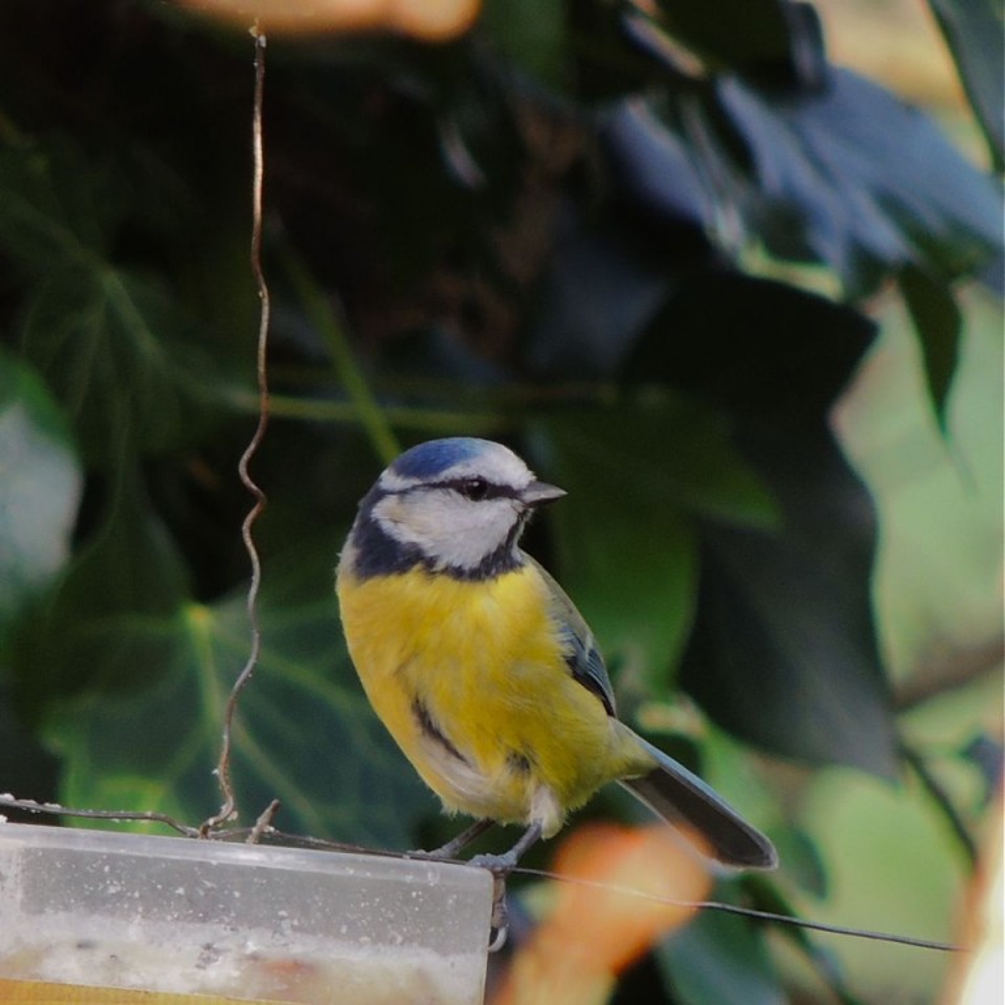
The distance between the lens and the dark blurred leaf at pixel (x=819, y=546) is 23.1 inches.
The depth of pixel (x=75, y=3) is 23.7 inches.
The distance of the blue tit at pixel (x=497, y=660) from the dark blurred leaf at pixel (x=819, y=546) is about 7.2 inches.
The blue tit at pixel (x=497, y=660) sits 16.8 inches from the camera.
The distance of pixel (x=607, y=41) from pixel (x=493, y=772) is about 8.9 inches.
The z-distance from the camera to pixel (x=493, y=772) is 16.9 inches.
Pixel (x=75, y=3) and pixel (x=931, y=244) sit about 8.3 inches from each other.
